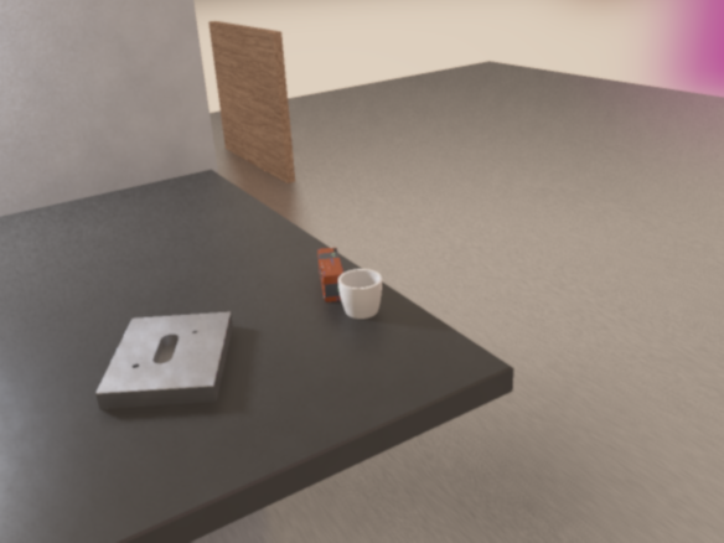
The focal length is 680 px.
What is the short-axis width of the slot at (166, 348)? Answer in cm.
1.9 cm
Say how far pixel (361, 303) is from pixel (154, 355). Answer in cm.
21.4 cm
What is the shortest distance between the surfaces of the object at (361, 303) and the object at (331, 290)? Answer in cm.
0.6 cm
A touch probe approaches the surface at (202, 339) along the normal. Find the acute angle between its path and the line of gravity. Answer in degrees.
1 deg
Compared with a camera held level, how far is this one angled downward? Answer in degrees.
27 deg
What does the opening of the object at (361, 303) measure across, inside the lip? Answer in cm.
4.1 cm
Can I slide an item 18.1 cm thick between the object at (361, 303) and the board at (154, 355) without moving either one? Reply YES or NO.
NO
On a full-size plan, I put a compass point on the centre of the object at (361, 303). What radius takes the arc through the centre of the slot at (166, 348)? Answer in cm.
20.9 cm
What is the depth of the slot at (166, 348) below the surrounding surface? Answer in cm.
1.2 cm
